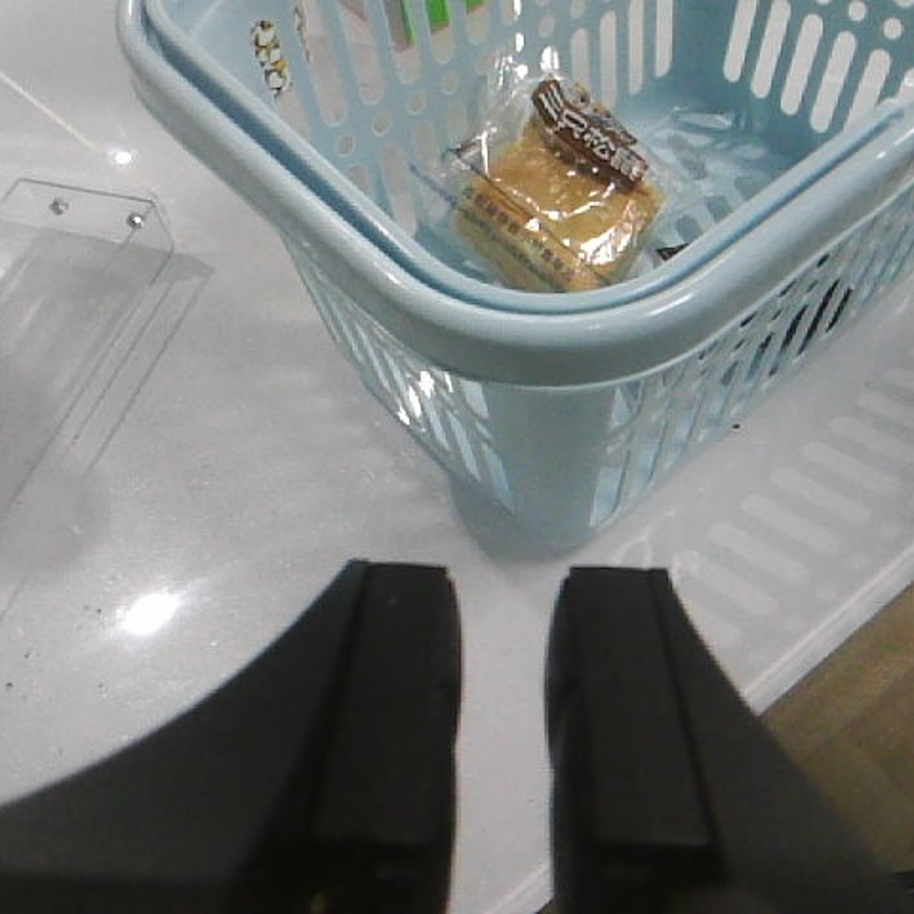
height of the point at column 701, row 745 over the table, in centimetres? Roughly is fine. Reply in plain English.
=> Measured up from the table, the point at column 701, row 745 is at 27 cm.
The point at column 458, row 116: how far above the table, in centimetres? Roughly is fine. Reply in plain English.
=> Relative to the table, the height of the point at column 458, row 116 is 7 cm.
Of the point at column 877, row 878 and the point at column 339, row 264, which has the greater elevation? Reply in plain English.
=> The one that's higher is the point at column 877, row 878.
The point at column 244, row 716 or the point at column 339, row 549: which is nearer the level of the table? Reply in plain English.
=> The one that's lower is the point at column 339, row 549.
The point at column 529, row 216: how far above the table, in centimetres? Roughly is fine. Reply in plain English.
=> Relative to the table, the height of the point at column 529, row 216 is 6 cm.
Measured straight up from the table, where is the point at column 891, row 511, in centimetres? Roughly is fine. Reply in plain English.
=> Relative to the table, the height of the point at column 891, row 511 is 0 cm.
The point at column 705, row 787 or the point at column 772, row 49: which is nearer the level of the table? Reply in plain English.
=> The one that's lower is the point at column 772, row 49.
